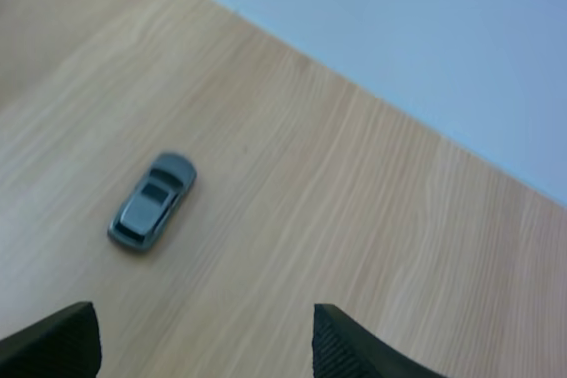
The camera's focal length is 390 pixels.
(1) Give me the width of the car, please.
Solution: 2.4 centimeters
(2) So how far away from us is the car in this picture?
Solution: 20.7 centimeters
